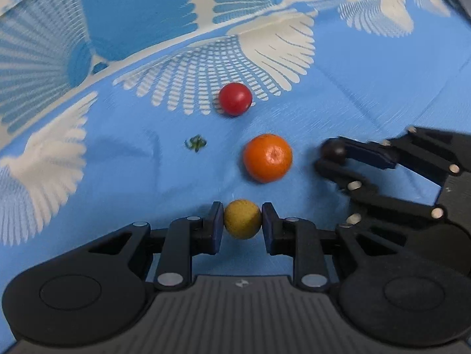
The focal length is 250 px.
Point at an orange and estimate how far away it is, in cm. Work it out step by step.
Pixel: (267, 157)
Edges: (243, 164), (292, 151)
Apparent size = √((292 - 243)² + (164 - 151)²) = 51 px
Physical size ≈ 4.1 cm
Depth = focal length · physical size / apparent size = 250 · 4.1 / 51 = 20.1 cm
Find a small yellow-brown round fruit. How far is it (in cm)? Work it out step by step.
Pixel: (242, 218)
Edges: (242, 199), (242, 239)
Apparent size = 239 - 199 = 40 px
Physical size ≈ 2.2 cm
Depth = focal length · physical size / apparent size = 250 · 2.2 / 40 = 13.8 cm
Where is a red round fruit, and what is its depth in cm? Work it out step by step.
Pixel: (235, 99)
Edges: (222, 111), (246, 87)
Apparent size = √((246 - 222)² + (111 - 87)²) = 34 px
Physical size ≈ 3.3 cm
Depth = focal length · physical size / apparent size = 250 · 3.3 / 34 = 24.3 cm
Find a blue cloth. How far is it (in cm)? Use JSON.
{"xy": [381, 86], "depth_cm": 25.9}
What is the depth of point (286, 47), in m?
0.280
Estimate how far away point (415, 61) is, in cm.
29.0
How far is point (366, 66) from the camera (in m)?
0.274
